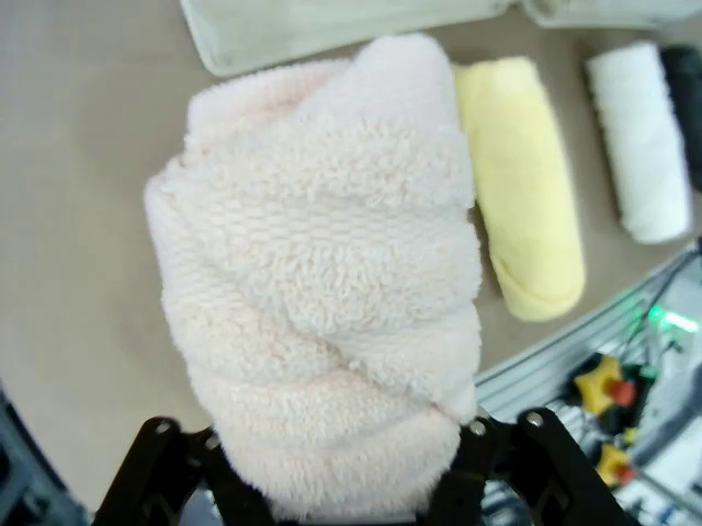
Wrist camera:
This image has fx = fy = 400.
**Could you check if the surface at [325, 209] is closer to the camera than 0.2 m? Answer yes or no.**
yes

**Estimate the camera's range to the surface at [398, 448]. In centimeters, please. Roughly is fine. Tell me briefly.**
The surface at [398, 448] lies at roughly 9 cm from the camera.

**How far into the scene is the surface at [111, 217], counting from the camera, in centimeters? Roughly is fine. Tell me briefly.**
The distance from the camera to the surface at [111, 217] is 21 cm.

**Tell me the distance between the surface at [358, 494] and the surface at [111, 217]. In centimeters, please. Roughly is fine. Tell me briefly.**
The surface at [111, 217] lies at a distance from the surface at [358, 494] of about 21 cm.

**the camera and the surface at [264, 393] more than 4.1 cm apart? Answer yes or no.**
yes

